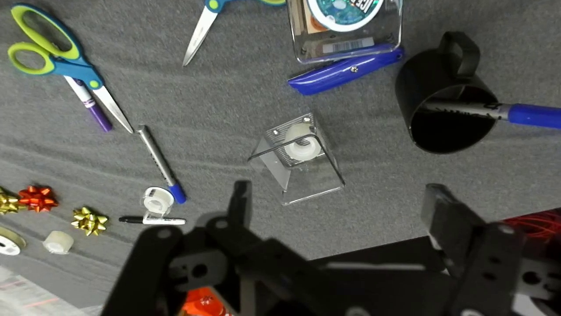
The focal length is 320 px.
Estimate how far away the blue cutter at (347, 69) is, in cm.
38.7
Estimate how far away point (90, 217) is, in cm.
65.6
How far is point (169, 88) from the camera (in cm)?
45.3
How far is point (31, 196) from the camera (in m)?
0.622
